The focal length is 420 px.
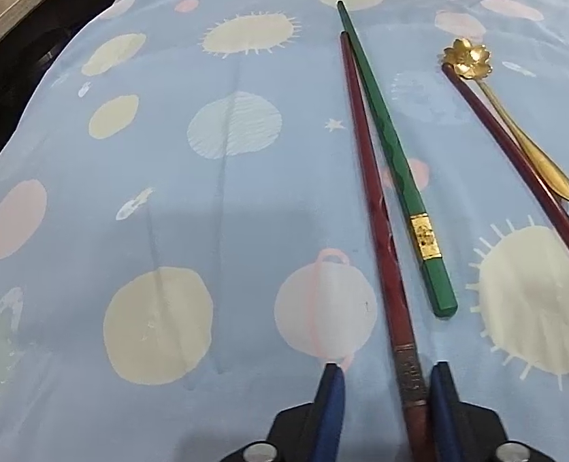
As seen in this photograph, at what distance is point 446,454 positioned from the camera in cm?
8.0

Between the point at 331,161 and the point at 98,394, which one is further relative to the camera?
the point at 331,161

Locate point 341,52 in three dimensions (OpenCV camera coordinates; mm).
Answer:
(29, -105, 229)

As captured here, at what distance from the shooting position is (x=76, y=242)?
17.4 cm

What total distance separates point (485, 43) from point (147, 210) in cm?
21.3

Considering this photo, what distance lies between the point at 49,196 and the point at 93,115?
0.061 m

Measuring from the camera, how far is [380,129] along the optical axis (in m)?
0.182

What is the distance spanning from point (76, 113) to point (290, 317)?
199 millimetres

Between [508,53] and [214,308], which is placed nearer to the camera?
[214,308]

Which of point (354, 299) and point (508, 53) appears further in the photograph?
point (508, 53)

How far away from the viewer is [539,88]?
191mm

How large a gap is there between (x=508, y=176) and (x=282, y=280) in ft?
0.342

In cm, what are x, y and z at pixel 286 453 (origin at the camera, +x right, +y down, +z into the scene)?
(-0.2, 4.7, 8.0)

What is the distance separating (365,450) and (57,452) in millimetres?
110

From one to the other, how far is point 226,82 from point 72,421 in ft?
0.597

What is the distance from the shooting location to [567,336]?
4.51 inches

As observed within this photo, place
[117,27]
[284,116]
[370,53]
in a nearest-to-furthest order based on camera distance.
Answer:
[284,116], [370,53], [117,27]

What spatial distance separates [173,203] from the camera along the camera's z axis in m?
0.177

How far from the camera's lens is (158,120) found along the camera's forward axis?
0.214m

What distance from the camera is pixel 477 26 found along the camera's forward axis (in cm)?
23.3

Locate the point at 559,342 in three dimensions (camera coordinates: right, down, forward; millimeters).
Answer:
(91, 37, 114)

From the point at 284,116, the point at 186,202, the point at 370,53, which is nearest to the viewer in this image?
the point at 186,202

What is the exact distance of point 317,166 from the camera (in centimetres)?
17.7
